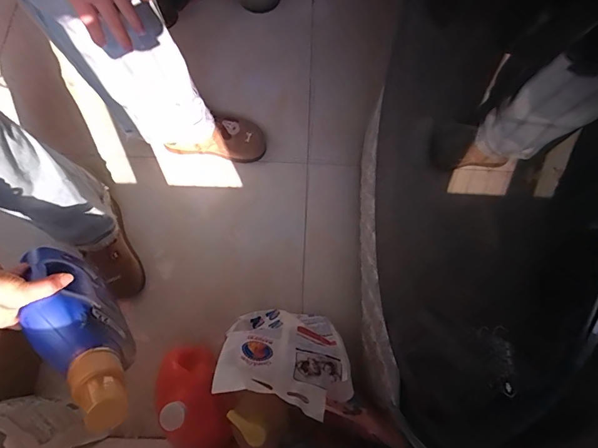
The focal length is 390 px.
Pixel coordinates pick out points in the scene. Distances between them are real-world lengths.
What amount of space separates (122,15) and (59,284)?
348 mm

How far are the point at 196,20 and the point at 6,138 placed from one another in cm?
68.6

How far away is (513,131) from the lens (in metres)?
0.766

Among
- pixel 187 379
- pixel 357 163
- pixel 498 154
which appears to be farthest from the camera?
pixel 357 163

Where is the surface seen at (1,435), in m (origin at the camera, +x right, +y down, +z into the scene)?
(-0.415, 0.295, 0.541)

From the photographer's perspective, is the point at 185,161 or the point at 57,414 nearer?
the point at 57,414

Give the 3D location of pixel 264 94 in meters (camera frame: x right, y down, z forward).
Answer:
(-0.094, -0.359, 1.071)

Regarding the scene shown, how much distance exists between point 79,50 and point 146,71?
0.104m

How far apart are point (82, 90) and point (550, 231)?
1116 millimetres

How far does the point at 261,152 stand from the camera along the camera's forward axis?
89.4 centimetres

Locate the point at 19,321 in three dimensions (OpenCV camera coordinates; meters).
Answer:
(-0.331, 0.115, 0.459)

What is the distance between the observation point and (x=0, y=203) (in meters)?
0.589

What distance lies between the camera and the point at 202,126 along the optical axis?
851 millimetres

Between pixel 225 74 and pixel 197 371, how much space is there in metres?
0.810

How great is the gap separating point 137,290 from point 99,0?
52.6 cm

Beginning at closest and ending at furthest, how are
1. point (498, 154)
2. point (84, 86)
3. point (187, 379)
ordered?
point (187, 379), point (498, 154), point (84, 86)

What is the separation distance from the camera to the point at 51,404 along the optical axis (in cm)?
68.2

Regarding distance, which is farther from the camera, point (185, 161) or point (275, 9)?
point (275, 9)

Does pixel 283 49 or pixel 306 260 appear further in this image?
pixel 283 49

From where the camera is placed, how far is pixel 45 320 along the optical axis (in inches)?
18.01

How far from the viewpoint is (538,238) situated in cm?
76.7

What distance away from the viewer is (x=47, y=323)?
1.498 feet

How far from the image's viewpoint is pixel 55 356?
457 mm
